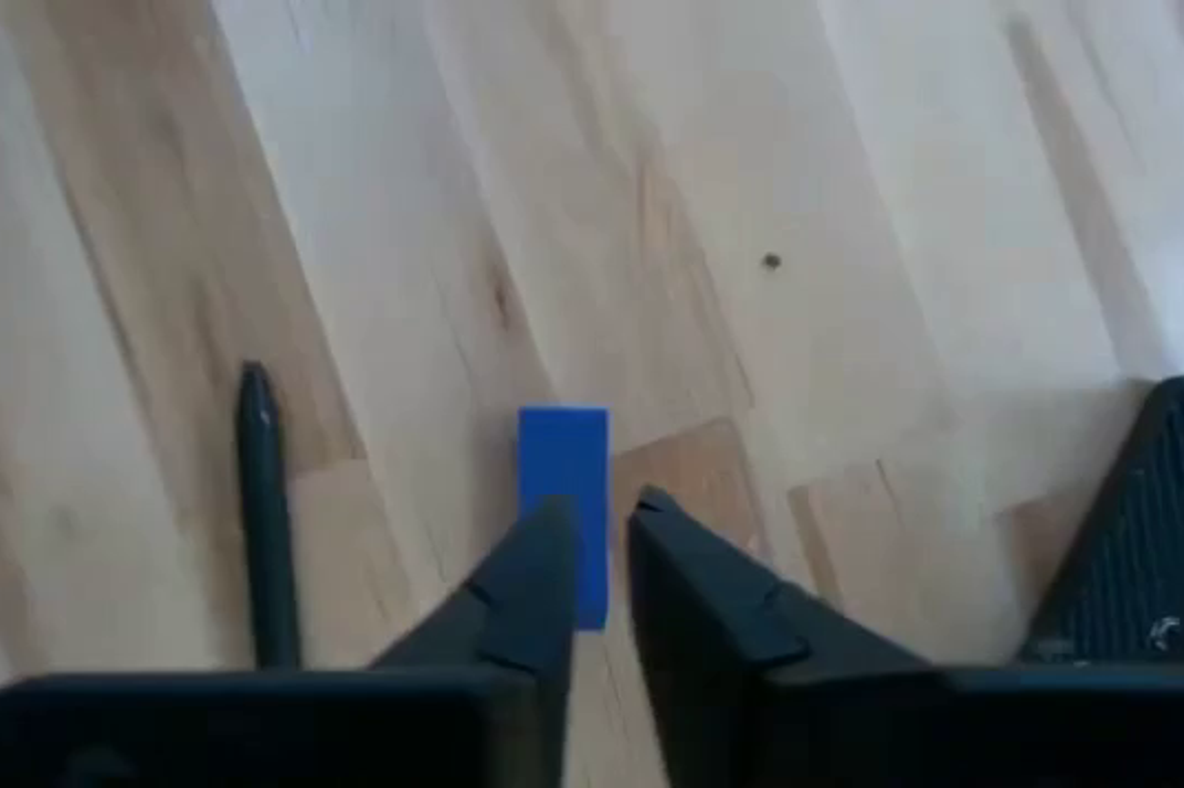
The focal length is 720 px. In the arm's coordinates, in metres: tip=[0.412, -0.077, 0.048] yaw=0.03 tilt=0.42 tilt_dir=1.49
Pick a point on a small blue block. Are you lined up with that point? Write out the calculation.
Small blue block: pixel (566, 455)
Spot straight below the gripper: (574, 495)
Offset right in the image ≈ -0.003 m
Offset up in the image ≈ 0.009 m
Image right, in the arm's axes = (cos(yaw), sin(yaw)) = (cos(0.03), sin(0.03)) = (1.000, 0.030)
Image up, in the arm's axes = (-sin(yaw), cos(yaw)) = (-0.030, 1.000)
Move = offset right · image right + offset up · image up = -0.003 · (1.000, 0.030) + 0.009 · (-0.030, 1.000) = (-0.003, 0.009) m
Target = tip + move = (0.412, -0.077) + (-0.003, 0.009) = (0.409, -0.068) m
Length of the move = √((-0.003)² + 0.009²) = 0.009 m
Lined up (within 0.02 m)? 0.009 < 0.02, so yes
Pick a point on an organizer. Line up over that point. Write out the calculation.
Organizer: pixel (1156, 530)
Spot straight below the gripper: (574, 495)
Offset right in the image ≈ 0.136 m
Offset up in the image ≈ -0.008 m
Image right, in the arm's axes = (cos(yaw), sin(yaw)) = (cos(0.03), sin(0.03)) = (1.000, 0.030)
Image up, in the arm's axes = (-sin(yaw), cos(yaw)) = (-0.030, 1.000)
Move = offset right · image right + offset up · image up = 0.136 · (1.000, 0.030) + (-0.008) · (-0.030, 1.000) = (0.136, -0.004) m
Target = tip + move = (0.412, -0.077) + (0.136, -0.004) = (0.548, -0.081) m
Length of the move = √(0.136² + (-0.004)²) = 0.136 m
Lined up before the move (within 0.02 m)? 0.136 ≥ 0.02, so no
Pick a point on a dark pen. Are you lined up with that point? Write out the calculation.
Dark pen: pixel (268, 530)
Spot straight below the gripper: (574, 495)
Offset right in the image ≈ -0.067 m
Offset up in the image ≈ -0.008 m
Image right, in the arm's axes = (cos(yaw), sin(yaw)) = (cos(0.03), sin(0.03)) = (1.000, 0.030)
Image up, in the arm's axes = (-sin(yaw), cos(yaw)) = (-0.030, 1.000)
Move = offset right · image right + offset up · image up = -0.067 · (1.000, 0.030) + (-0.008) · (-0.030, 1.000) = (-0.067, -0.010) m
Target = tip + move = (0.412, -0.077) + (-0.067, -0.010) = (0.345, -0.087) m
Length of the move = √((-0.067)² + (-0.010)²) = 0.068 m
Lined up (within 0.02 m)? 0.068 ≥ 0.02, so no
